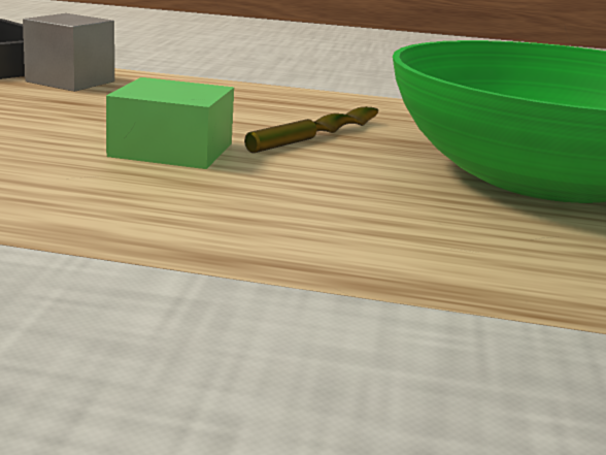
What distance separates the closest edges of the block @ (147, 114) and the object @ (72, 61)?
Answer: 93 millimetres
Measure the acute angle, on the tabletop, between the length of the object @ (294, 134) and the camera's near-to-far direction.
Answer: 39°
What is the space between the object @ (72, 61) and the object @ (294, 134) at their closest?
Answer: 142 millimetres
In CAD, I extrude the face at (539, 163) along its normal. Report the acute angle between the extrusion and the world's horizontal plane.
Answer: 36°
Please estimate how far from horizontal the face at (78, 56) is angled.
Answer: 90°
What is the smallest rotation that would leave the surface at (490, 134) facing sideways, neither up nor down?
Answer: 25°
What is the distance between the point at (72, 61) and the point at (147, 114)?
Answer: 140 millimetres
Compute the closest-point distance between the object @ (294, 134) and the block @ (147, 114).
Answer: 8 millimetres
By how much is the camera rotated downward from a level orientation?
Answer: 21°
